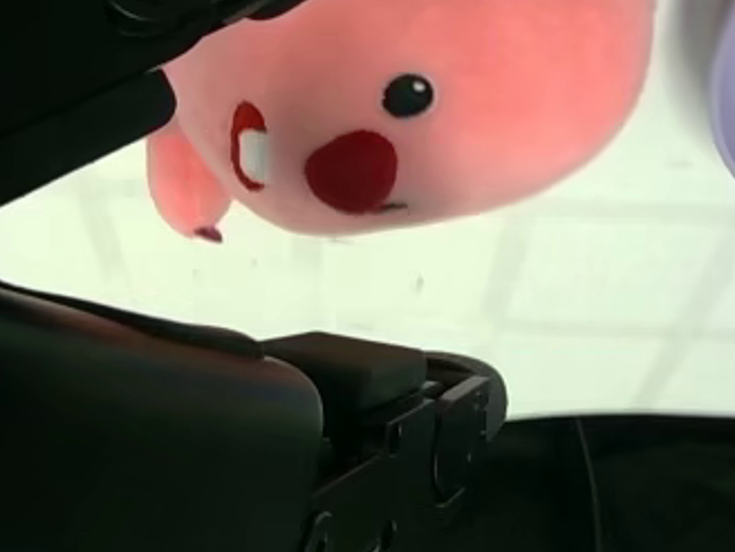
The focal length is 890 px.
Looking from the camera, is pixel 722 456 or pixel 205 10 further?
pixel 722 456

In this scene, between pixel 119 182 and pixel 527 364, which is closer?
pixel 119 182

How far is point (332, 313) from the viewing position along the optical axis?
0.42 metres

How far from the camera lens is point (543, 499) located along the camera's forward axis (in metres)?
0.79

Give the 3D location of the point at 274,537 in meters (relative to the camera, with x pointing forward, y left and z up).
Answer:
(0.085, 0.009, -0.024)

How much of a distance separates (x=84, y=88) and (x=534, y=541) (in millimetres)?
754

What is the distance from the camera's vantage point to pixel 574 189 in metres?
0.35

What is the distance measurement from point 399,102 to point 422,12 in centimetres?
1.7

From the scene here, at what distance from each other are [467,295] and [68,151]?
0.34 m

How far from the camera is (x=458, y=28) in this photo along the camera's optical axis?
0.16 meters

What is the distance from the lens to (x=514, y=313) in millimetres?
419

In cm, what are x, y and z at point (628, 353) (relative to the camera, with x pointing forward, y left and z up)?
(44.6, -12.9, -3.7)

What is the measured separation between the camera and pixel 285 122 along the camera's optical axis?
0.555 feet

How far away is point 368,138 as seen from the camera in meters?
0.17

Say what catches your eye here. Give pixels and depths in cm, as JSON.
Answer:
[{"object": "doll", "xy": [471, 68], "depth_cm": 16.6}]

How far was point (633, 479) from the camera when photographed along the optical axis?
0.80m

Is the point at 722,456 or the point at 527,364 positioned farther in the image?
the point at 722,456
